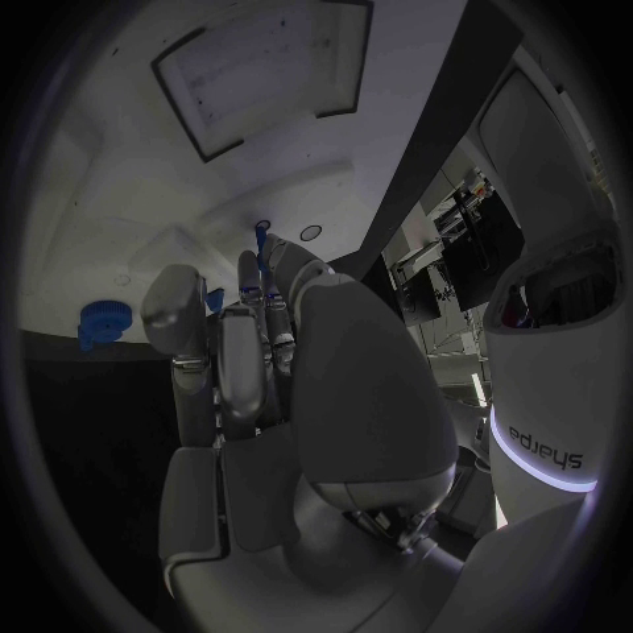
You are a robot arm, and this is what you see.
Find the depth of the spot at pixel column 197, row 220. Give it in centimetres. Round it. Spell it out. Answer: nine centimetres
How far does the camera sit from the spot at pixel column 451, row 354? Give it in centimetres. Round it. Spell it out. Answer: three hundred thirteen centimetres
depth of the spot at pixel column 397, row 152
Give it in centimetres. Round it. Spell it out. Answer: eleven centimetres
hey which is further back, the spot at pixel column 352, row 259 or the spot at pixel column 417, row 156 Answer: the spot at pixel column 352, row 259
